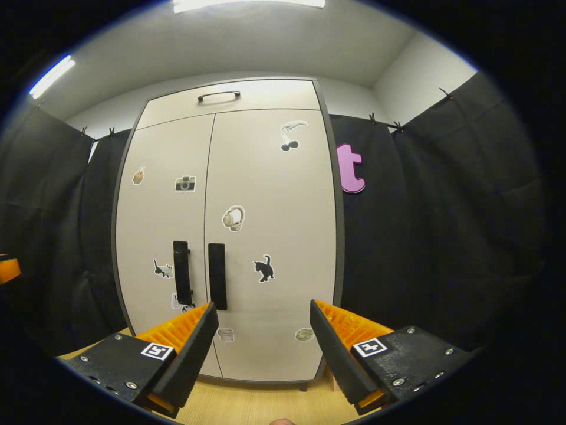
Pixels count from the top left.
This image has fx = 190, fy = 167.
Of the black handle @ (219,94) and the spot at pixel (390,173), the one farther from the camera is the spot at pixel (390,173).
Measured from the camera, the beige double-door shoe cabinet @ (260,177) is 37.3 cm away.
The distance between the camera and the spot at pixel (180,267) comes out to 30.9 cm.
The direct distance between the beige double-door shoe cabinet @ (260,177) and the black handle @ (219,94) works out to 32.9 cm.
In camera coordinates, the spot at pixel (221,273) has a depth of 31.3 cm.
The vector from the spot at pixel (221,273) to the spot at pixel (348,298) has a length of 71.4 cm.
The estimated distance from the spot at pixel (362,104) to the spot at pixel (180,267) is 250.0 cm.
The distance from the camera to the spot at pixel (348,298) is 77.6 cm.
